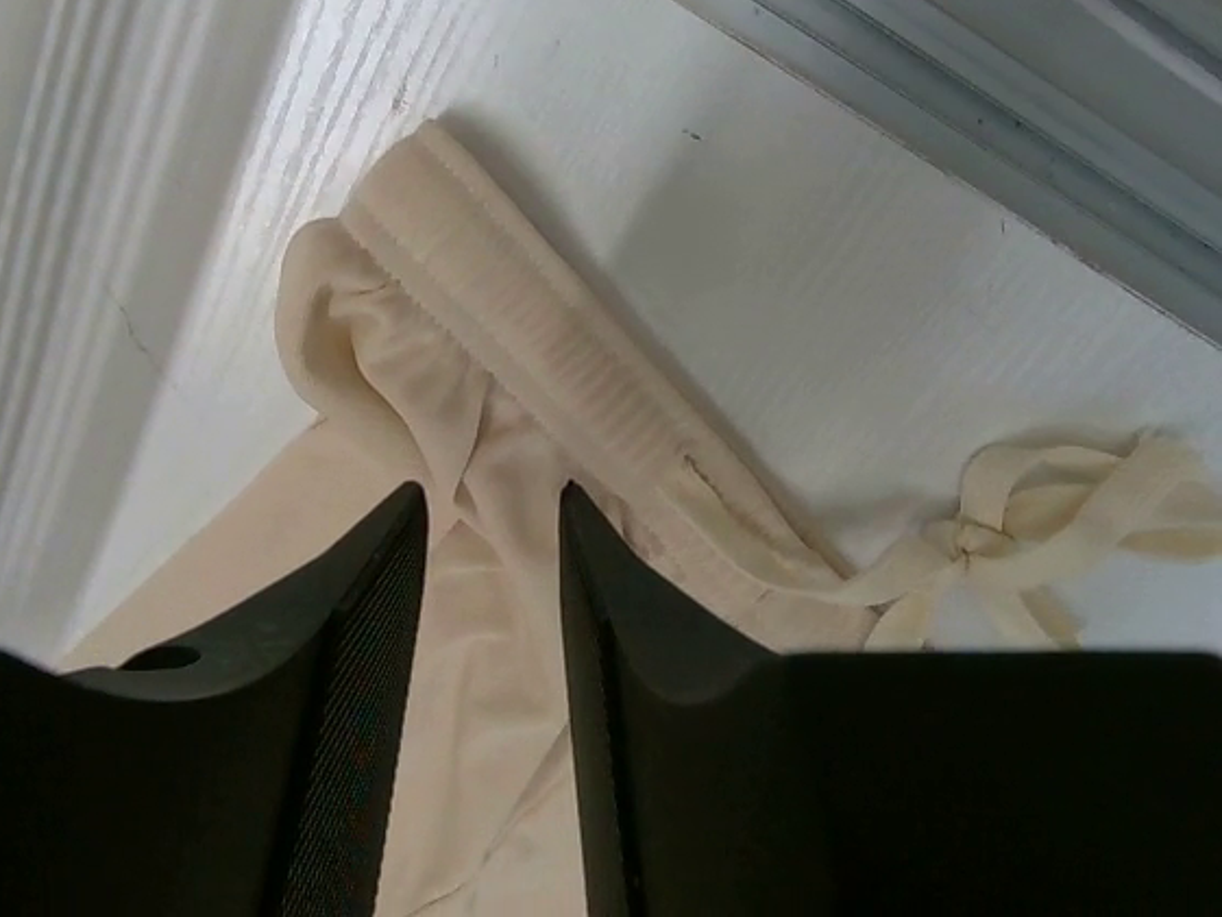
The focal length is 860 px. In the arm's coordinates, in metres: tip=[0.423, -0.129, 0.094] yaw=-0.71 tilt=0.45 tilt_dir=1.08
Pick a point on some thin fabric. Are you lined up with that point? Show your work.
Thin fabric: at (460, 362)
Going straight down, the gripper lands at: (529, 359)
Offset right in the picture: about -0.016 m
Offset up in the picture: about 0.002 m
Picture right, in the arm's axes = (cos(yaw), sin(yaw)) = (cos(-0.71), sin(-0.71)) = (0.758, -0.652)
Picture up, in the arm's axes = (-sin(yaw), cos(yaw)) = (0.652, 0.758)
Move = offset right * picture right + offset up * picture up = -0.016 * (0.758, -0.652) + 0.002 * (0.652, 0.758) = (-0.011, 0.012) m
Goal = tip + move = (0.423, -0.129) + (-0.011, 0.012) = (0.412, -0.117) m
Distance to move = sqrt((-0.011)^2 + 0.012^2) = 0.016 m
Lined up (within 0.02 m)? 0.016 < 0.02, so yes
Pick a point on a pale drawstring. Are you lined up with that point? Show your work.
Pale drawstring: at (1044, 512)
Going straight down, the gripper lands at: (529, 359)
Offset right in the picture: about 0.134 m
Offset up in the picture: about -0.039 m
Picture right, in the arm's axes = (cos(yaw), sin(yaw)) = (cos(-0.71), sin(-0.71)) = (0.758, -0.652)
Picture up, in the arm's axes = (-sin(yaw), cos(yaw)) = (0.652, 0.758)
Move = offset right * picture right + offset up * picture up = 0.134 * (0.758, -0.652) + (-0.039) * (0.652, 0.758) = (0.076, -0.117) m
Goal = tip + move = (0.423, -0.129) + (0.076, -0.117) = (0.499, -0.246) m
Distance to move = sqrt(0.076^2 + (-0.117)^2) = 0.140 m
Lined up (within 0.02 m)? 0.140 >= 0.02, so no
